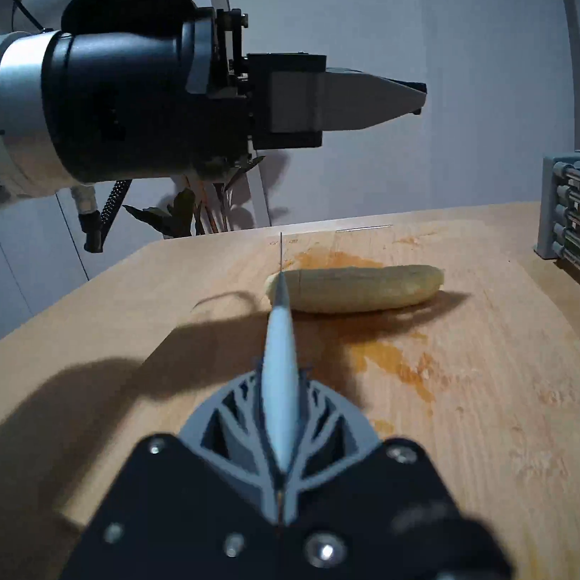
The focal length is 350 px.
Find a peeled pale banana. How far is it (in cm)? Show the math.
Pixel: (351, 289)
Endpoints: (363, 267), (365, 311)
Size in the image = sqrt((365 - 363)^2 + (311 - 267)^2) = 44 px
Actual size ≈ 2.8 cm
Distance = focal length * actual size / size in the image = 350 * 2.8 / 44 = 22.3 cm
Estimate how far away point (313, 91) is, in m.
0.140
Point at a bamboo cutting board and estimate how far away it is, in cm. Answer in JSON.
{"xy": [481, 372], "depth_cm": 16.0}
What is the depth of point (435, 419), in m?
0.140
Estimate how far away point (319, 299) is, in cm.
22.2
